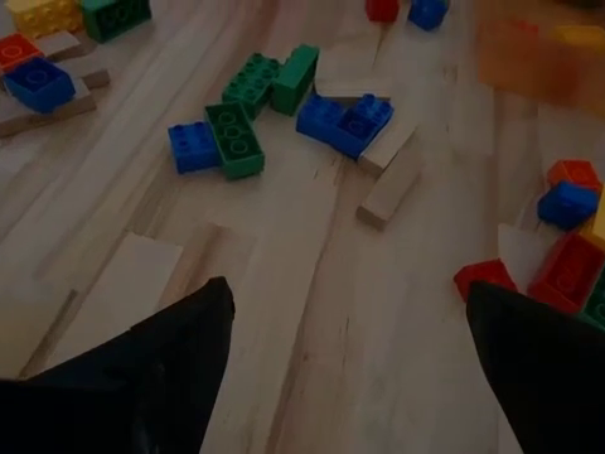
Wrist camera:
**Question:** Find the distance between the surface at <15, 365> and the camera.
1: 239 mm 2: 129 mm 3: 445 mm
**Answer:** 1

**Question:** I want the one farther from the camera, the surface at <260, 290> or the surface at <393, 27>.
1: the surface at <393, 27> 2: the surface at <260, 290>
**Answer:** 1

**Question:** The surface at <356, 416> and the surface at <595, 252>: which is further from the camera?
1: the surface at <595, 252> 2: the surface at <356, 416>
**Answer:** 1

**Question:** What's the depth of the surface at <194, 143> in this frame?
1: 319 mm 2: 458 mm
**Answer:** 1

